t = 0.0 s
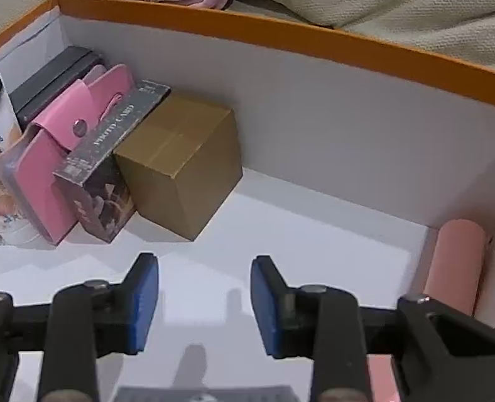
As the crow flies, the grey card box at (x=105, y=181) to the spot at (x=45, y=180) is 4 centimetres.
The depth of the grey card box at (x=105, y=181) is 26 centimetres.
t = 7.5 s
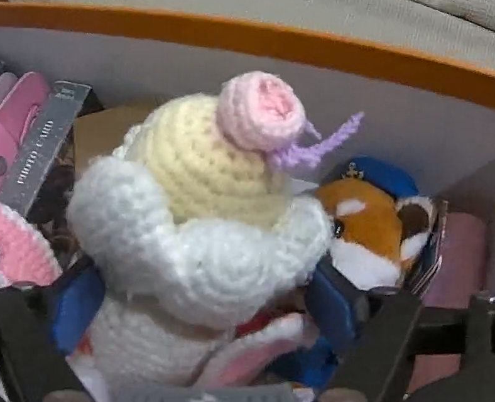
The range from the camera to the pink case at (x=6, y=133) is 20 centimetres.
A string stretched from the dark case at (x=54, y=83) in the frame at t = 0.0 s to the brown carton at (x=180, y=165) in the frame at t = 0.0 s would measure 9 centimetres.
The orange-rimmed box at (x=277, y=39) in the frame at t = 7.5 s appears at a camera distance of 16 centimetres.
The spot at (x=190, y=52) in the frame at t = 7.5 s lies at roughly 18 centimetres from the camera.
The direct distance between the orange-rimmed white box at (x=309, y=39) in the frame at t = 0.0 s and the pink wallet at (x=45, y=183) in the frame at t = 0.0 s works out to 17 centimetres.
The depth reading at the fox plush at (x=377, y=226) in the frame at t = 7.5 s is 19 centimetres.
